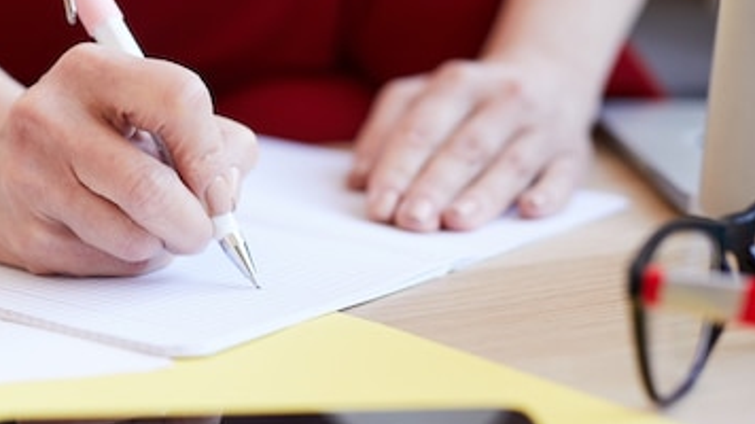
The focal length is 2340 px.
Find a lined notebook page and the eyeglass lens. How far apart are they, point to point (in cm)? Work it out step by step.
Lined notebook page: at (191, 287), depth ≈ 73.2 cm
Eyeglass lens: at (673, 323), depth ≈ 62.3 cm
Offset across the image ≈ 12.9 cm
Depth offset = 73.2 - 62.3 = 10.9 cm
Total distance = √(offset across the image² + depth offset²) = √(12.9² + 10.9²) = 16.9 cm
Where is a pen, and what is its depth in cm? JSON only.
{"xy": [94, 7], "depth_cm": 74.4}
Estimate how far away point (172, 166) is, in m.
0.71
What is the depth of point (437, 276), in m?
0.76
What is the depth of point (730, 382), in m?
0.65
